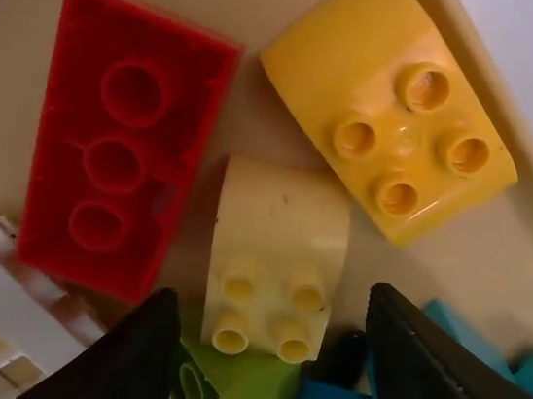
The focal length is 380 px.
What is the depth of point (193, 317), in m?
0.11
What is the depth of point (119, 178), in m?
0.08
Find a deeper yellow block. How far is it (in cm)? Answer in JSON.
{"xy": [391, 98], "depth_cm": 7.5}
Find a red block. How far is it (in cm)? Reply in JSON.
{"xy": [182, 69], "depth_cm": 7.7}
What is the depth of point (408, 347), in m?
0.07
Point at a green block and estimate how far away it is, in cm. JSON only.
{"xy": [246, 375], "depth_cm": 10.0}
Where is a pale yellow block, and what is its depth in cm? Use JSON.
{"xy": [279, 210], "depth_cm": 9.1}
